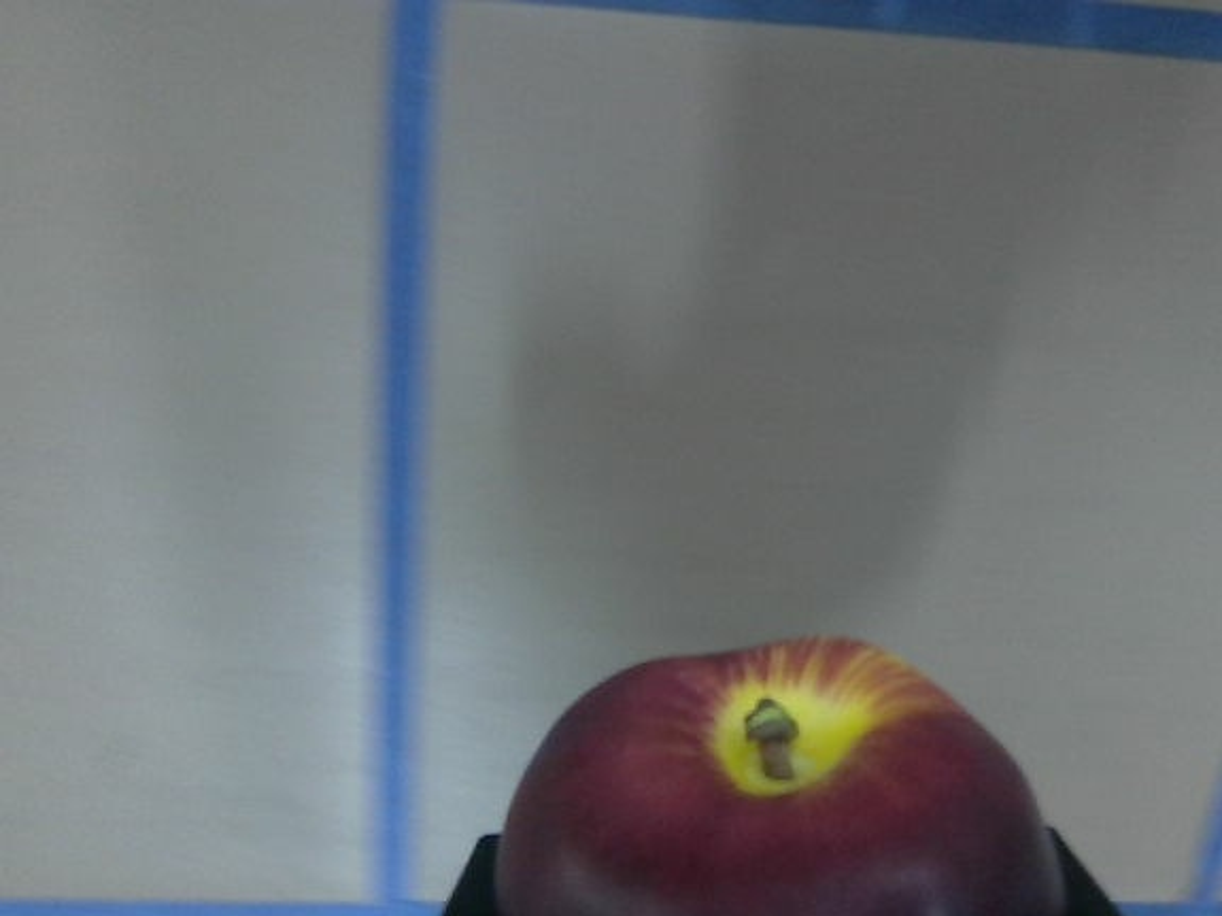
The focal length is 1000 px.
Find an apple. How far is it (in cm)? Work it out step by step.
Position in the image: (781, 827)
Endpoints: (504, 826), (1044, 826)
Size in pixels = 1044 - 504 = 540 px
Physical size ≈ 7.5 cm
Distance = focal length * physical size / size in pixels = 1000 * 7.5 / 540 = 13.9 cm
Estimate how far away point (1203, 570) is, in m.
0.280
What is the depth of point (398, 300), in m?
0.231
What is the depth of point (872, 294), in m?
0.241
